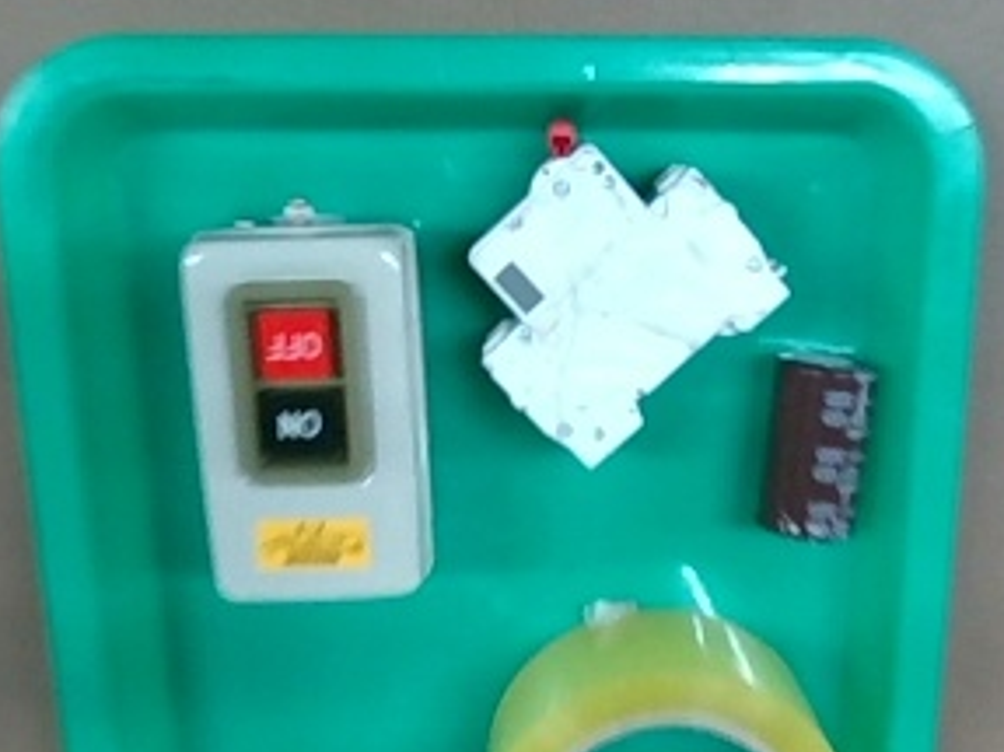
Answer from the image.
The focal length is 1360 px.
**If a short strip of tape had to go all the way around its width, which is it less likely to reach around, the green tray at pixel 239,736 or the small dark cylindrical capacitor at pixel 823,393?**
the green tray

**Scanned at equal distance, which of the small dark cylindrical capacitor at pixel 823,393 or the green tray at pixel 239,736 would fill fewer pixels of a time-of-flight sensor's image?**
the small dark cylindrical capacitor

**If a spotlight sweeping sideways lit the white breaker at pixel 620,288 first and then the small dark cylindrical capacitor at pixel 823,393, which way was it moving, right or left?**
right

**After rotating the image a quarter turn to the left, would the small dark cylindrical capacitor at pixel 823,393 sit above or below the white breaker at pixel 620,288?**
above

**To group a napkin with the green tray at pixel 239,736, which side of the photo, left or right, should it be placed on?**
left

